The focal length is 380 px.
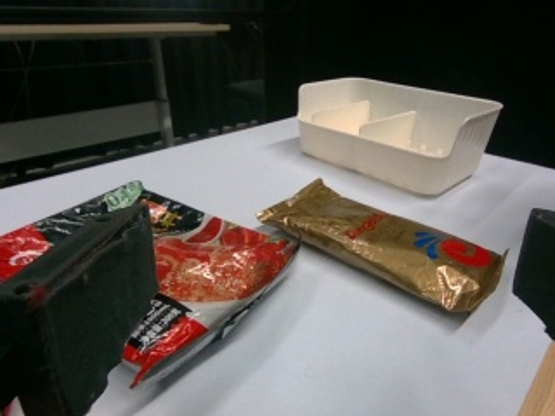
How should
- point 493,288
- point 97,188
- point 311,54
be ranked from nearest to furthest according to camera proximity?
1. point 493,288
2. point 97,188
3. point 311,54

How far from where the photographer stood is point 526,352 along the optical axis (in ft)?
0.745

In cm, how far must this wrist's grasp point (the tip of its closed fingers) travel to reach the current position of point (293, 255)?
16.7

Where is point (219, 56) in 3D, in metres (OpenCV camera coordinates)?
(-0.363, -0.958, 2.398)

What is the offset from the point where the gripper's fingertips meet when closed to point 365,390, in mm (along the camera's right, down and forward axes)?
(32, 95, 94)

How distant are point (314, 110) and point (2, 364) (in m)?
0.522

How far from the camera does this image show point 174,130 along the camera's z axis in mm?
2496

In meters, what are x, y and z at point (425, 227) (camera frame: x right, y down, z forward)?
(0.126, 0.017, 0.312)

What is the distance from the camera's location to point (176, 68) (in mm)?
2286

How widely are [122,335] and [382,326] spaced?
0.206 m

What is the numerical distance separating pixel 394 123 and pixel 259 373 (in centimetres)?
38.2

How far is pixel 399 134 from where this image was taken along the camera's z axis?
0.510 metres

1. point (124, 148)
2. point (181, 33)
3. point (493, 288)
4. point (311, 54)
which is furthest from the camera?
point (124, 148)

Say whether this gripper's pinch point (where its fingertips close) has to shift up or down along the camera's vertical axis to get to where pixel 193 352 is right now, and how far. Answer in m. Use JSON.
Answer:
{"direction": "down", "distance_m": 0.070}

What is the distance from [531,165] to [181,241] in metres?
0.495

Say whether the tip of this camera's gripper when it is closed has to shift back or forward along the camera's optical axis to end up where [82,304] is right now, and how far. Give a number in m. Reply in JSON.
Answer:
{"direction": "back", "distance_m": 0.048}

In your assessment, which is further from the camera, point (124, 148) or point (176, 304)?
point (124, 148)

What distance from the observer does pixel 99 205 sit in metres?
0.341

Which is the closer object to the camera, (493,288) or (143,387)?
(143,387)

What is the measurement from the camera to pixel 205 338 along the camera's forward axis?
0.681 ft

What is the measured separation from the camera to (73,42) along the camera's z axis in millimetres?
1711

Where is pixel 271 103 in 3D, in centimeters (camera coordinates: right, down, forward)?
(-2.4, -45.2, 162.8)

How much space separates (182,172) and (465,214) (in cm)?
33.4

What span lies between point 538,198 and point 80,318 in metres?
0.490

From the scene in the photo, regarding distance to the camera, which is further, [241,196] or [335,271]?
[241,196]

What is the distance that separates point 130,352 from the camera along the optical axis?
190mm

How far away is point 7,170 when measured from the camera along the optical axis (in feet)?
6.302
